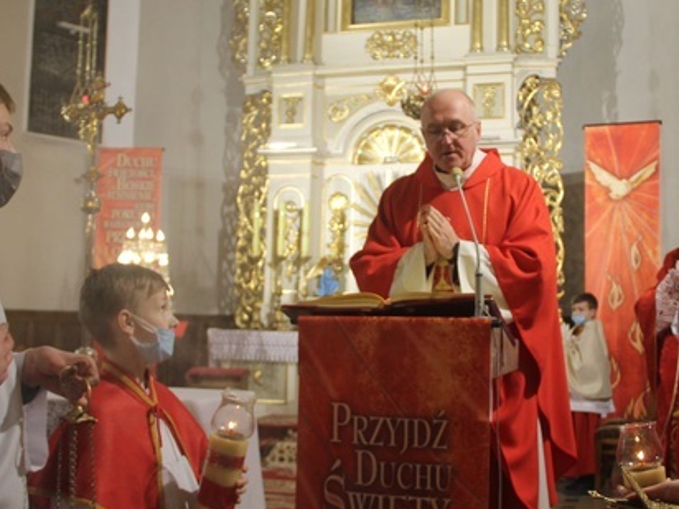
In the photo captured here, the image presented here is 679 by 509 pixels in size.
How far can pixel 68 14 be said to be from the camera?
1086cm

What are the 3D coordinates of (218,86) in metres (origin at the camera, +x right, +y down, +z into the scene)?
(-1.63, -2.27, 12.06)

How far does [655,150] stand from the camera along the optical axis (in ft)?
28.4

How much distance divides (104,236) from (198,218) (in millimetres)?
1658

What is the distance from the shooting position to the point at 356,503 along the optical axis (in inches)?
99.7

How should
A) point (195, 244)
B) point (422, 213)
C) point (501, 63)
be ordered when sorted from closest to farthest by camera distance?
point (422, 213)
point (501, 63)
point (195, 244)

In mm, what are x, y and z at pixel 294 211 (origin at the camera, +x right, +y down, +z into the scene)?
(-525, -504, 10439)

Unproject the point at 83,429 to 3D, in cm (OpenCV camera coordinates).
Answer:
(-68, 46, 241)

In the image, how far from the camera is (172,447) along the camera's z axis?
8.51 feet

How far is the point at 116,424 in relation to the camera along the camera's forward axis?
8.12 ft

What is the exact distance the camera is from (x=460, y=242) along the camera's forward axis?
301 cm

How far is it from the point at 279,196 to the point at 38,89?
3.04 metres

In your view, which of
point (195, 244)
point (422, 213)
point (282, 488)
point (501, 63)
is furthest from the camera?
point (195, 244)

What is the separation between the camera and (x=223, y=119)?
1200cm

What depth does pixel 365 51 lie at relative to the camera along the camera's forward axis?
1061 centimetres

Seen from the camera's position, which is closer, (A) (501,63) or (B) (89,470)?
(B) (89,470)

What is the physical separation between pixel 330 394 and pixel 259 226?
27.3 feet

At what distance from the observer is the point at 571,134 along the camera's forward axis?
428 inches

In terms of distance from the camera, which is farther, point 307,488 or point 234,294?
point 234,294

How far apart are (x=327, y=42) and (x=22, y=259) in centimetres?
433

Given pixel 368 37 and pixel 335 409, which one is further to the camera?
pixel 368 37

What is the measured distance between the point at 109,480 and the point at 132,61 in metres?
9.79

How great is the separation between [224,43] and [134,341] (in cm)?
1006
